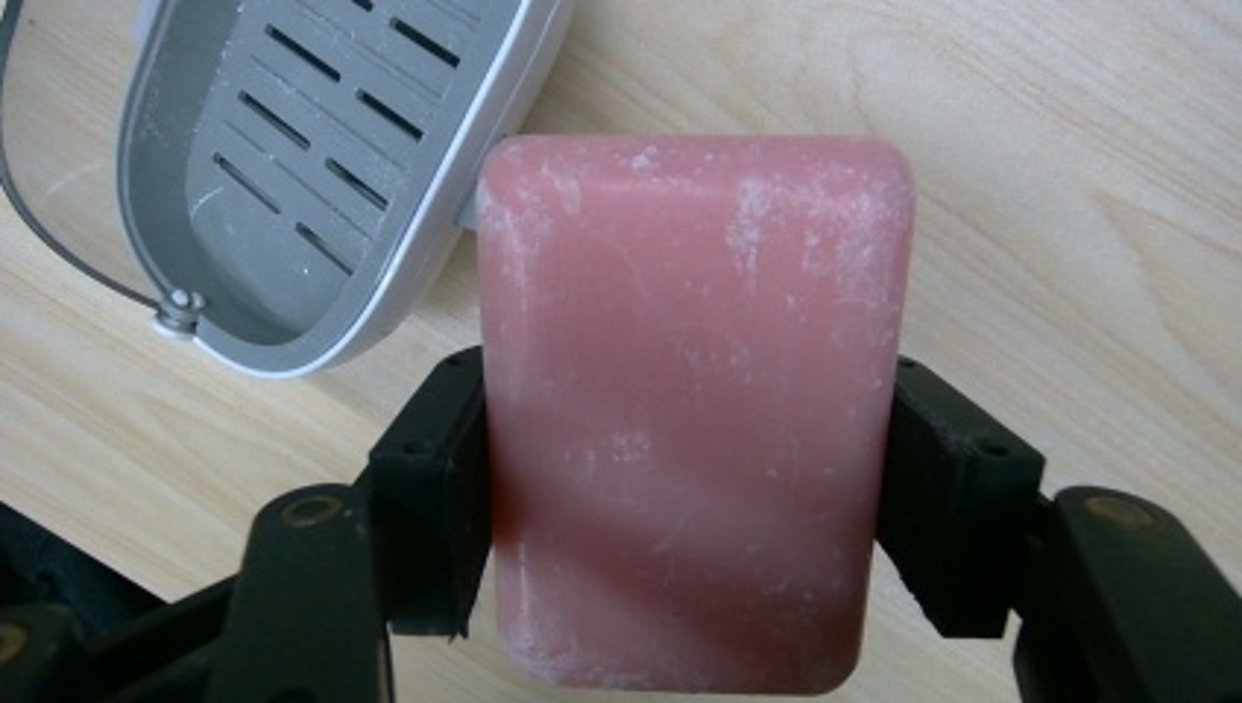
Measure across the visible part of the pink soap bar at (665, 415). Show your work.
Real size ≈ 4.9 cm
Edge pixels: (490, 415), (886, 415)
Size in pixels = 886 - 490 = 396 px
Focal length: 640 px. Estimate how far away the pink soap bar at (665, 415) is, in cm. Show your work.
Depth = focal length · real size / size in pixels = 640 · 4.9 / 396 = 7.9 cm
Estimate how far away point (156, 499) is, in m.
0.208
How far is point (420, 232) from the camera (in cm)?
12.0
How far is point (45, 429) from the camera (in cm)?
20.7
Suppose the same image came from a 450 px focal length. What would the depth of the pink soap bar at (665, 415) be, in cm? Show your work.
Depth = focal length · real size / size in pixels = 450 · 4.9 / 396 = 5.6 cm
